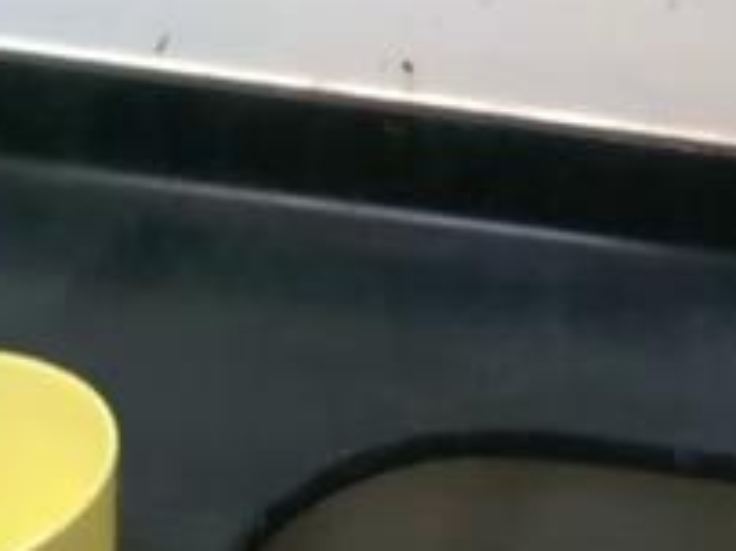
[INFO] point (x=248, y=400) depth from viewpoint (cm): 36
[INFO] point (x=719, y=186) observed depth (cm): 42
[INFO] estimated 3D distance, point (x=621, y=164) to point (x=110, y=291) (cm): 18
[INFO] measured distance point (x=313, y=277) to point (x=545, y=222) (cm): 9
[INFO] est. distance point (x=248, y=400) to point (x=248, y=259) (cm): 8
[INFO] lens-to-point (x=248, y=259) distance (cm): 43
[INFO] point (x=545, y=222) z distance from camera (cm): 45
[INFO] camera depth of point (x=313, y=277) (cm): 42
